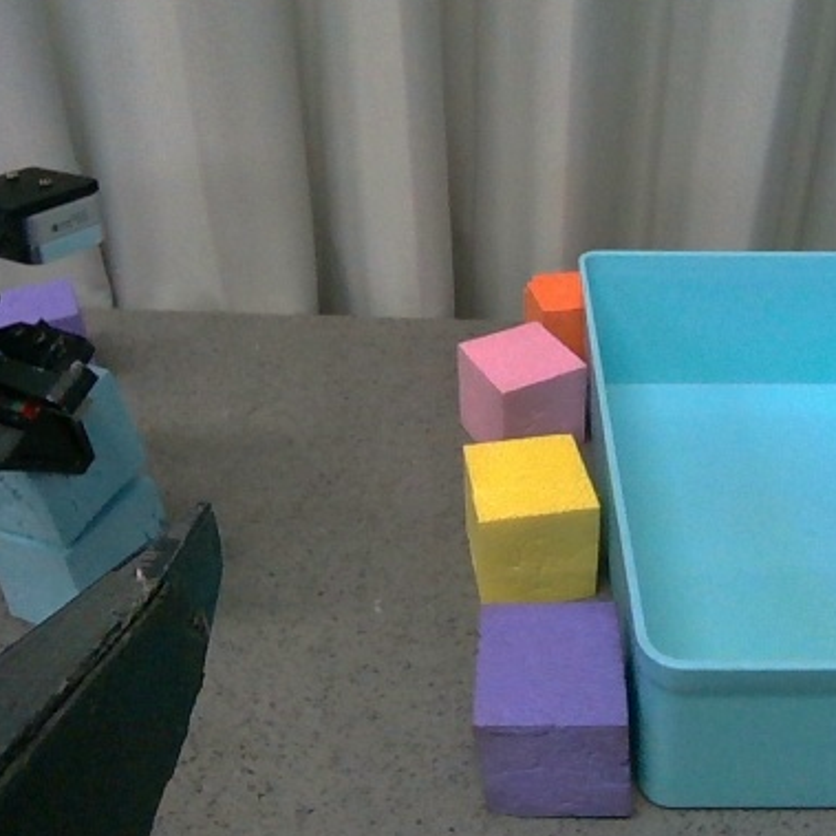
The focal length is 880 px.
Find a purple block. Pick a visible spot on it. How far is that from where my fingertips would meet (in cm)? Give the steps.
Where the fingertips would meet: pixel (559, 527), depth ≈ 10.0 cm
Purple block: pixel (550, 682), depth ≈ 34.3 cm
Forward = object depth - fingertip depth = 34.3 - 10.0 = 24.3 cm
Right of the fingertips ≈ 1.5 cm
Down from the fingertips ≈ 11.5 cm
Total distance = √(forward² + right² + down²) = √(24.3² + 1.5² + 11.5²) = 26.9 cm
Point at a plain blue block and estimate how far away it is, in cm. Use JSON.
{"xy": [40, 574], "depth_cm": 41.5}
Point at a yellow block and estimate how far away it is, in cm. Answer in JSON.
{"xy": [530, 501], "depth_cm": 42.6}
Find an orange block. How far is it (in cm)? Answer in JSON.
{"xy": [556, 292], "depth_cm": 61.0}
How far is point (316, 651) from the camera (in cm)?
42.8
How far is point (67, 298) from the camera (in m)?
0.616
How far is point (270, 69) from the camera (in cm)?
63.5
